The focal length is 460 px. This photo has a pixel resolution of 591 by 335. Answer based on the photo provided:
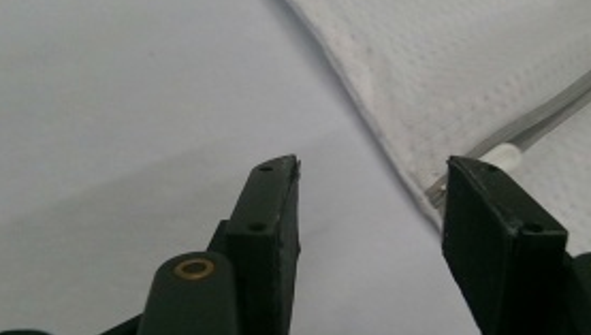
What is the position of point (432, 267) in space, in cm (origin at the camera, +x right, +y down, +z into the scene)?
(4.5, 3.3, 15.0)

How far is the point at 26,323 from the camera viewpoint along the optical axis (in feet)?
0.38

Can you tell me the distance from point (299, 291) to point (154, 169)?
0.06 meters

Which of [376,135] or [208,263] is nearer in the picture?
[208,263]

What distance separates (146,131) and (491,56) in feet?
0.47

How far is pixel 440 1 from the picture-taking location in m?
0.21

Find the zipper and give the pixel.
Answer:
(502, 158)

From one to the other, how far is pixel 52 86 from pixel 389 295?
120 mm

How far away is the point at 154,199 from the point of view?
0.449 feet

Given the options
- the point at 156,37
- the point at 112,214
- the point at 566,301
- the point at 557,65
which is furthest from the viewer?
the point at 557,65

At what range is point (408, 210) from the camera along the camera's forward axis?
15.7 centimetres

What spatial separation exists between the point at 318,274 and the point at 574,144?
0.435ft

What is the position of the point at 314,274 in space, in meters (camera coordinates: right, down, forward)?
(0.006, 0.032, 0.139)

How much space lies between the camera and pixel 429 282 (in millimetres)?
147

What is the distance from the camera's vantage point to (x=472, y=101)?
0.18 m

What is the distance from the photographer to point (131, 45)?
156mm

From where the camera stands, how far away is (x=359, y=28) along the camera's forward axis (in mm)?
182

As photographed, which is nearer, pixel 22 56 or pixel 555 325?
pixel 555 325
